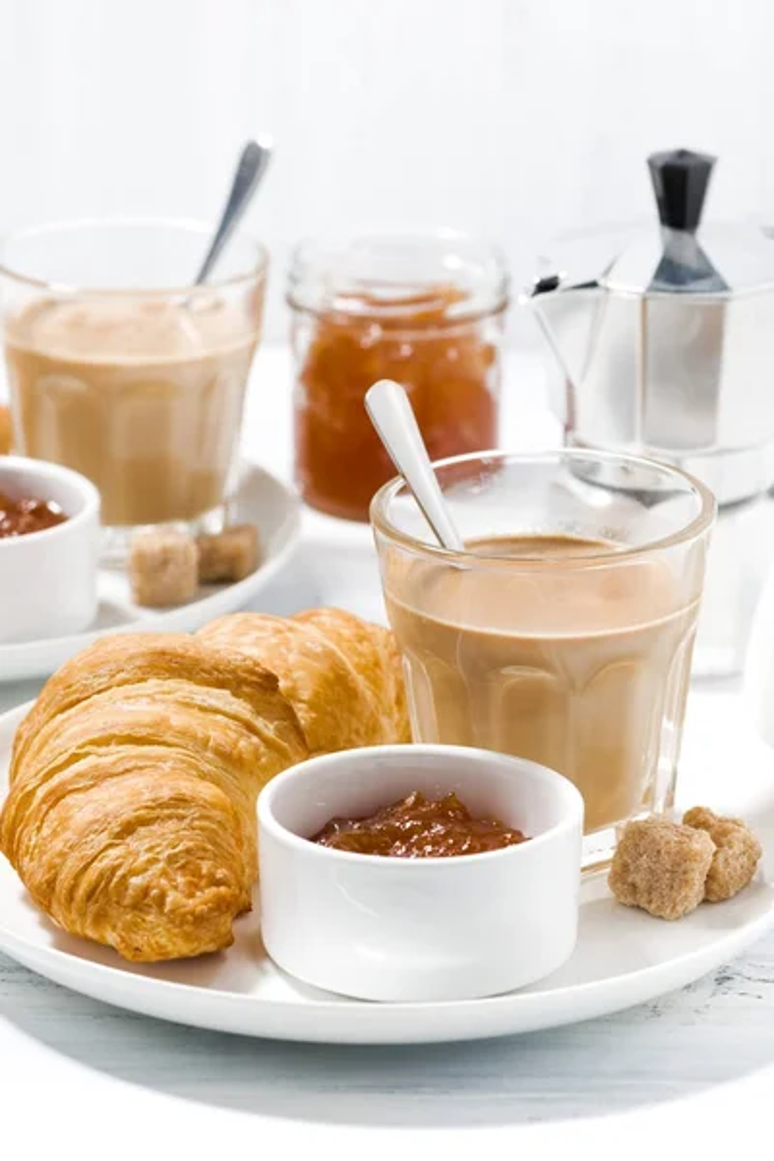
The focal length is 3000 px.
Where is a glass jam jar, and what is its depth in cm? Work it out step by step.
Pixel: (391, 339)
Opposite edges: (320, 509), (447, 233)
Size in the image = √((447 - 320)² + (509 - 233)²) = 304 px
Actual size ≈ 10.2 cm
Depth = focal length · actual size / size in the image = 3000 · 10.2 / 304 = 100.7 cm
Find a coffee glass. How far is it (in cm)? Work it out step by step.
Pixel: (554, 620)
Opposite edges: (484, 453), (635, 817)
Size in the image = √((635 - 484)² + (817 - 453)²) = 394 px
Actual size ≈ 9.4 cm
Depth = focal length · actual size / size in the image = 3000 · 9.4 / 394 = 71.6 cm
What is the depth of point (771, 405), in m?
0.855
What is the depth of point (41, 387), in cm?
96.7
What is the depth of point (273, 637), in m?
0.769
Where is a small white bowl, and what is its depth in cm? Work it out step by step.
Pixel: (420, 896)
Opposite edges: (262, 877), (579, 877)
Size in the image = 579 - 262 = 317 px
Actual size ≈ 6.9 cm
Depth = focal length · actual size / size in the image = 3000 · 6.9 / 317 = 65.3 cm
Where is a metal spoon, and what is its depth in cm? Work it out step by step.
Pixel: (411, 457)
Opposite edges: (376, 384), (453, 550)
Size in the image = √((453 - 376)² + (550 - 384)²) = 183 px
Actual size ≈ 4.4 cm
Depth = focal length · actual size / size in the image = 3000 · 4.4 / 183 = 72.1 cm
